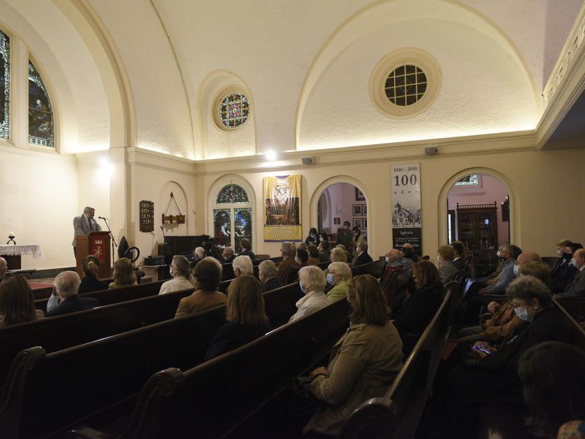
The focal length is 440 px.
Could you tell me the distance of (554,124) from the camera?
8.42m

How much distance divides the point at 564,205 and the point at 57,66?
14283 millimetres

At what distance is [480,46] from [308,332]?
36.2 feet

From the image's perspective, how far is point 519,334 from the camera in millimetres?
3134

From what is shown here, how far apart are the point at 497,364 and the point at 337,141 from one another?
11.0m

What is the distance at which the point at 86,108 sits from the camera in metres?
13.0

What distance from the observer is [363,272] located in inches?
298

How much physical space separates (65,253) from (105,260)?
3467 mm

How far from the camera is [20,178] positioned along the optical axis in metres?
11.9

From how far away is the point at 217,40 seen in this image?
1317 centimetres

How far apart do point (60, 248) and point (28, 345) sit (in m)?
11.0

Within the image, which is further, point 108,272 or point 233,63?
point 233,63

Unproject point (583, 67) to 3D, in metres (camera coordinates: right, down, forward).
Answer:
(3.60, -1.88, 5.60)

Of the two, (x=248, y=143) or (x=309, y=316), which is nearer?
(x=309, y=316)

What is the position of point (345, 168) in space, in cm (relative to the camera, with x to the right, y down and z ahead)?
(156, -150, 1322)

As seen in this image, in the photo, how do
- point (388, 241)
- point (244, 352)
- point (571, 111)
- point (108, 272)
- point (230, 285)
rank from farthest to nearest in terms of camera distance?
1. point (388, 241)
2. point (108, 272)
3. point (571, 111)
4. point (230, 285)
5. point (244, 352)

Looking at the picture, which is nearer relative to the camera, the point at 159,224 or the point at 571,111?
the point at 571,111

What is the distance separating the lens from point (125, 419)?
2.50 m

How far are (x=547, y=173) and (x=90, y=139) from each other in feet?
41.3

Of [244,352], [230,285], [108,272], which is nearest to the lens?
[244,352]

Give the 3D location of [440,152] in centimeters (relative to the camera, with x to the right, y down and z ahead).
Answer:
(400, -182, 1211)

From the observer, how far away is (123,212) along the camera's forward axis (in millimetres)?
12373

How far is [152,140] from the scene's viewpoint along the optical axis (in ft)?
43.3
